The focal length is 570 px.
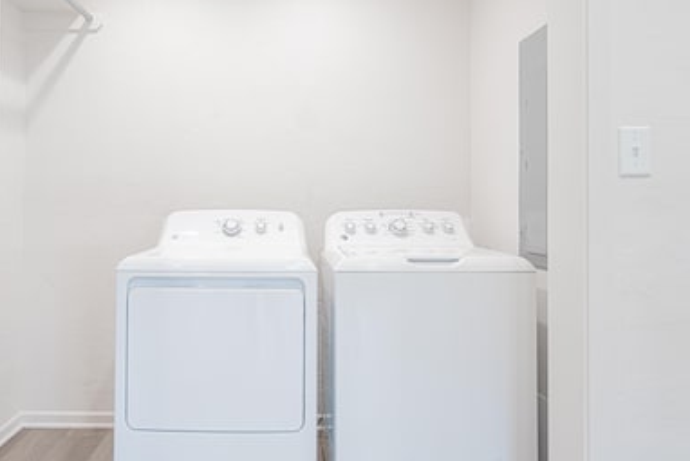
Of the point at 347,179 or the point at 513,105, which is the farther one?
the point at 347,179

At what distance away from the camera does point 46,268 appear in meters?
2.64

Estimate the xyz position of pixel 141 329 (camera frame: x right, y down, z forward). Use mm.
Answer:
(-653, 317, 1780)

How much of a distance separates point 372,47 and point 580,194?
1644 millimetres

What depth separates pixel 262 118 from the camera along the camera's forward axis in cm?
271

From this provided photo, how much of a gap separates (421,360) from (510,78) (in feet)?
3.93

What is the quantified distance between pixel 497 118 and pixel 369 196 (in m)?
0.69

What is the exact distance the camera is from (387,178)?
110 inches

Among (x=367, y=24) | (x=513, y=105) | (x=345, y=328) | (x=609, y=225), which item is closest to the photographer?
(x=609, y=225)

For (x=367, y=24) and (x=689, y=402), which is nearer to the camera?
(x=689, y=402)

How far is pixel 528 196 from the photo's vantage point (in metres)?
2.16

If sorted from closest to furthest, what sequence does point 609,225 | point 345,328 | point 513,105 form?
point 609,225
point 345,328
point 513,105

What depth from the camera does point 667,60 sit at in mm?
1348

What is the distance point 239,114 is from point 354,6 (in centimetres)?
77

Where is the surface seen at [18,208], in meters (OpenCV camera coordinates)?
(-1.57, -0.10, 2.58)

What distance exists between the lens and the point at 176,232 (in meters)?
2.29

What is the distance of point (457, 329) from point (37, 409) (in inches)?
81.4

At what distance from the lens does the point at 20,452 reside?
240 centimetres

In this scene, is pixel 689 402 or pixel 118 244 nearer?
pixel 689 402

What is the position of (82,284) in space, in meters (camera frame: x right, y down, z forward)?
(-1.28, 0.26, 2.66)

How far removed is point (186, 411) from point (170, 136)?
4.57 feet

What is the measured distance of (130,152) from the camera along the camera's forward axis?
2.66 m

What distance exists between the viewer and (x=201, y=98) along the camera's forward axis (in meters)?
2.68
